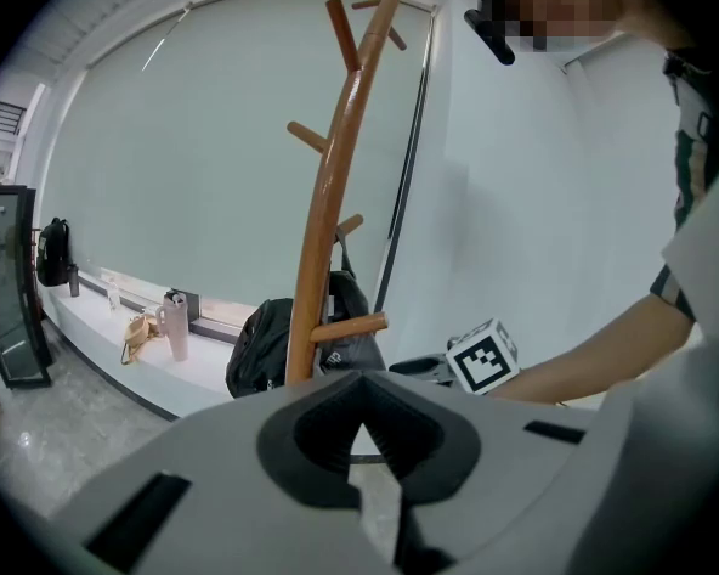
Q: Depth reading at the black backpack at (262, 339) in meters?
A: 0.417
Q: Which one's further back, pixel (449, 223) or pixel (390, 125)?
A: pixel (390, 125)
Q: How far does the camera sit from pixel (310, 151) in meters?
A: 0.560
Q: Give the depth of pixel (464, 291) relative to the camera. Give it in meters.
A: 0.501
Q: Quick one: depth of pixel (481, 300) in meters?
A: 0.513
Q: Distance from the black backpack at (262, 339) to pixel (320, 246) in meters?
A: 0.358
Q: How far does the camera sit from pixel (320, 246) in meters?
A: 0.175
Q: Along the viewing direction, how far away is pixel (482, 202) in meters?
A: 0.452
